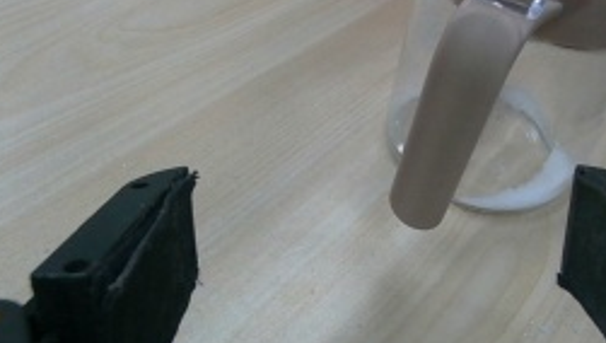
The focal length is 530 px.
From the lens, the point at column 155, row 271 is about 3in away.
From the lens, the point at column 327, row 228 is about 7in away.
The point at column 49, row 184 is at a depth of 7in.
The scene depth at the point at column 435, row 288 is 7in.
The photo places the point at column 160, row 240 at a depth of 3in.
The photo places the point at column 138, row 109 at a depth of 9in.
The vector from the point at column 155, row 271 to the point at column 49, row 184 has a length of 5in.
